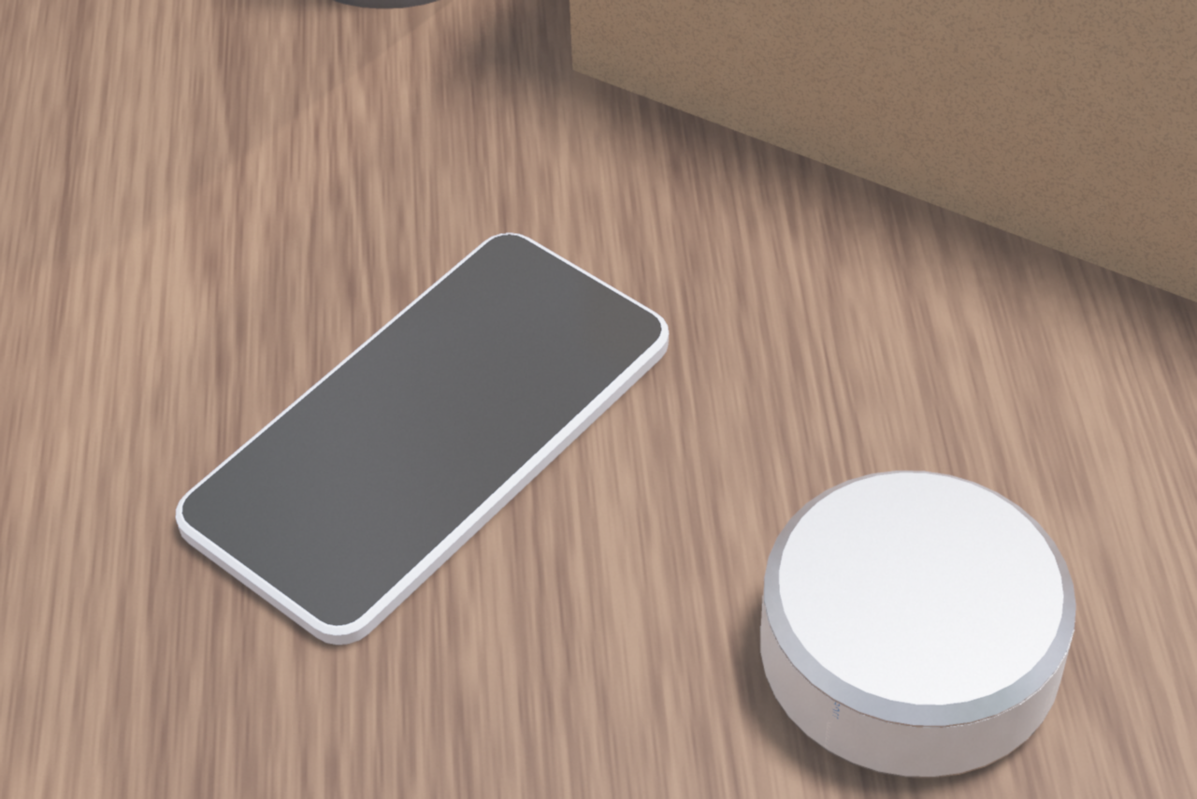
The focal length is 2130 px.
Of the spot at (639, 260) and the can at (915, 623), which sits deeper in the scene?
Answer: the spot at (639, 260)
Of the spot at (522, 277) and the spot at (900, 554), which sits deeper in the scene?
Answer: the spot at (522, 277)
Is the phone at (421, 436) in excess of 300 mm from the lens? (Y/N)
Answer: Y
